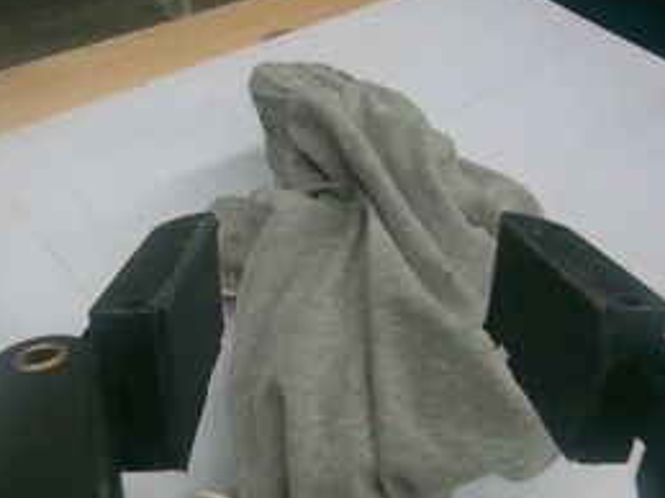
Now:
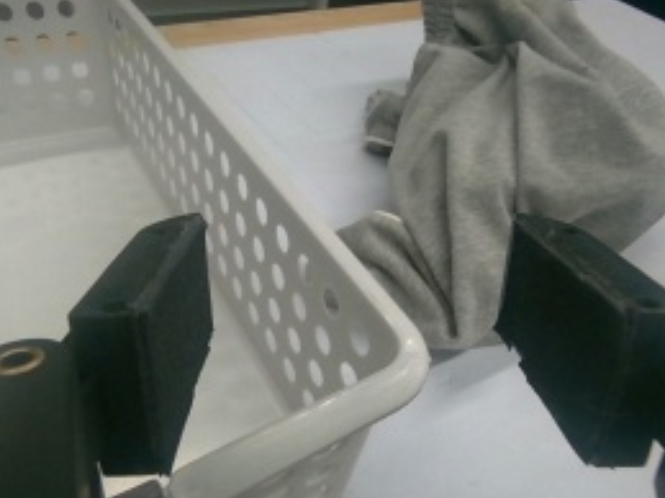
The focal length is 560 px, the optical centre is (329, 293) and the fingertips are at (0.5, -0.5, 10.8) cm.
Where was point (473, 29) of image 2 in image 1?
[314, 156]
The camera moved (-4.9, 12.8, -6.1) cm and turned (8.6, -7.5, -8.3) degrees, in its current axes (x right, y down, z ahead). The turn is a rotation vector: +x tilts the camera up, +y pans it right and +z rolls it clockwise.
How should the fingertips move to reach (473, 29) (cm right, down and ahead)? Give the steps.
In image 1: (314, 156)
Lens distortion: small
With the camera's turn undone = (314, 156) rotated by (-8.6, 7.5, 8.3) degrees = (400, 246)
Shift in y = 246 - 29 = 217 px
Pixels from centre = 246 - 293 = -47 px
Depth = (focal length × move down - pixels from centre × move ahead) / shift = (560 × 12.8 - (-47) × (-6.1)) / 217 = (7168 - 286.7) / 217 = 6881.3 / 217 = 31.7 cm
Right of the camera ≈ 8.2 cm
Down from the camera ≈ -15.1 cm
From the fingertips = (right, down, depth) - fingertips = (8.2, -15.1, 31.7) - (0.5, -0.5, 10.8) = (7.7, -14.6, 20.9) cm
Would the fingertips close on that exact spot? no
